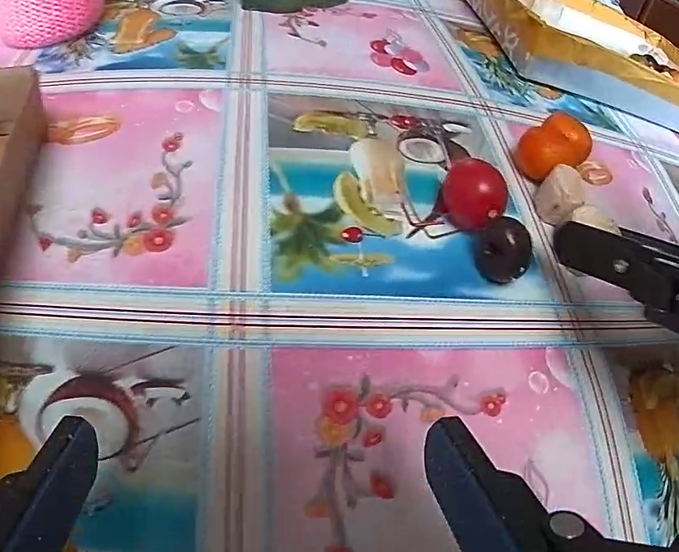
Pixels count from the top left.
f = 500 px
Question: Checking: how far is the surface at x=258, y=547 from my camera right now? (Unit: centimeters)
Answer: Approx. 12.8 cm.

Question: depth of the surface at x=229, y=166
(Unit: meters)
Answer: Approx. 0.217 m.

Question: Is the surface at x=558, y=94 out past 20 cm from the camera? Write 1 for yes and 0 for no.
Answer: 1

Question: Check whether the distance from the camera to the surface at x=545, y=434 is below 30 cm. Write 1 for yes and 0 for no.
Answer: 1

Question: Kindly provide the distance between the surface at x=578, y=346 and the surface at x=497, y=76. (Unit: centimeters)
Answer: Approx. 21.3 cm.

